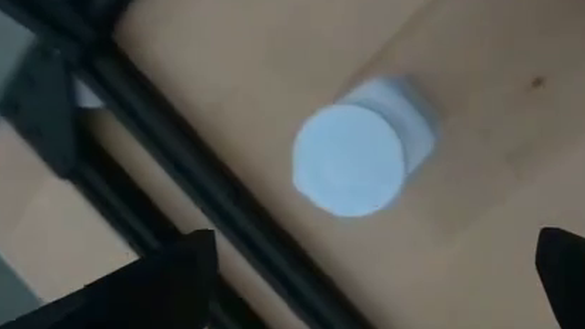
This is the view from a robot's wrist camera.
Input: How far is the small white-capped bottle at (354, 158) located from the point at (267, 146) in centimeters? Tell me briefly.
Output: 10.1 centimetres or so.
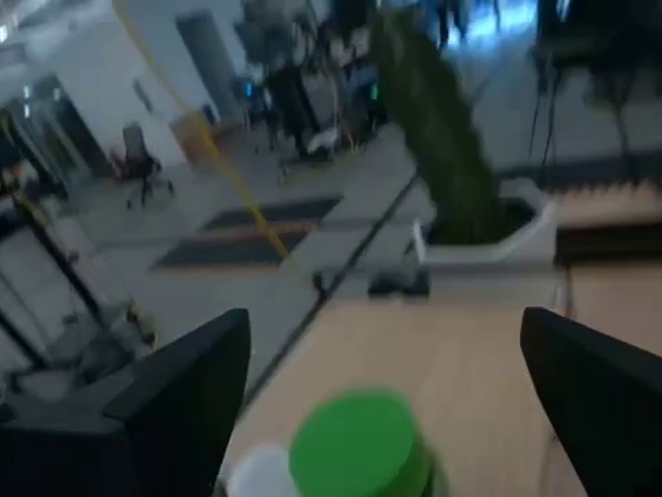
Input: How far is the point at (134, 66) located from the green bottle at (357, 442) in centimeters? Tell me briefly.
Output: 550.2 centimetres or so.
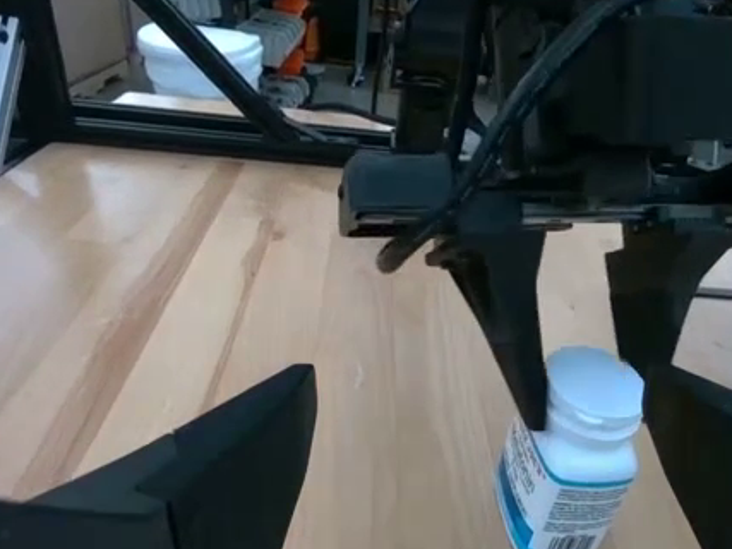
Input: How far is the white medicine bottle at (576, 455) located from the point at (647, 404) in centimeters? Tell me briefly.
Output: 10.1 centimetres or so.
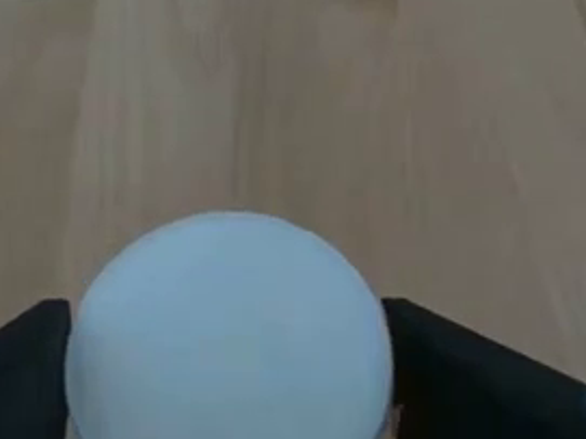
Input: How far is the point at (427, 72) located from the point at (465, 353) in centimeters? Tell me briefly.
Output: 12.6 centimetres or so.
